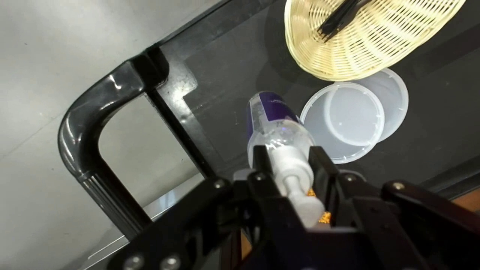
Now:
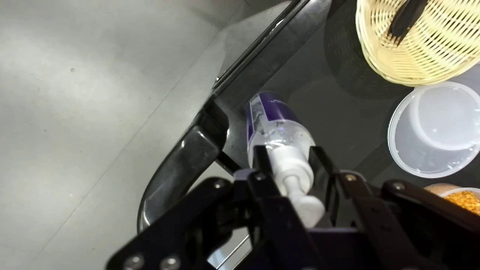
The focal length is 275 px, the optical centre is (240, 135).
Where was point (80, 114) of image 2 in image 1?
[64, 37]
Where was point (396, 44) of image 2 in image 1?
[324, 40]
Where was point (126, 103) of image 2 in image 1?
[112, 39]
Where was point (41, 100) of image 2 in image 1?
[28, 12]
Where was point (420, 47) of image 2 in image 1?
[344, 49]
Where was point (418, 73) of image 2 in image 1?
[330, 69]
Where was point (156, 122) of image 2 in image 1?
hidden
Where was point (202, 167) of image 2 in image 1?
[126, 96]
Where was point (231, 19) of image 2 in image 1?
out of view
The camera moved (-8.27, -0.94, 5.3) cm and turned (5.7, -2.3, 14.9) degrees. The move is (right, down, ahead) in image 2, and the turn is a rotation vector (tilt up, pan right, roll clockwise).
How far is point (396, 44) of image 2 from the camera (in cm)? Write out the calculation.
In image 1: (324, 40)
Lens distortion: small
With the camera's turn undone = (324, 40) rotated by (-5.7, 2.3, -14.9) degrees = (310, 49)
Disparity in x = 310 − 396 = -86 px
Pixels from centre = 310 − 240 = 70 px
Depth = (focal length × move right − pixels from centre × move ahead) / disparity = (275 × (-8.27) − 70 × 5.3) / (-86) = (-2274.25 − 371) / (-86) = -2645.25 / (-86) = 30.8 cm
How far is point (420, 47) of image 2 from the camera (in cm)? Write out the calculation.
In image 1: (344, 49)
Lens distortion: small
With the camera's turn undone = (344, 49) rotated by (-5.7, 2.3, -14.9) degrees = (331, 52)
Disparity in x = 331 − 420 = -89 px
Pixels from centre = 331 − 240 = 91 px
Depth = (focal length × move right − pixels from centre × move ahead) / disparity = (275 × (-8.27) − 91 × 5.3) / (-89) = (-2274.25 − 482.3) / (-89) = -2756.55 / (-89) = 31.0 cm
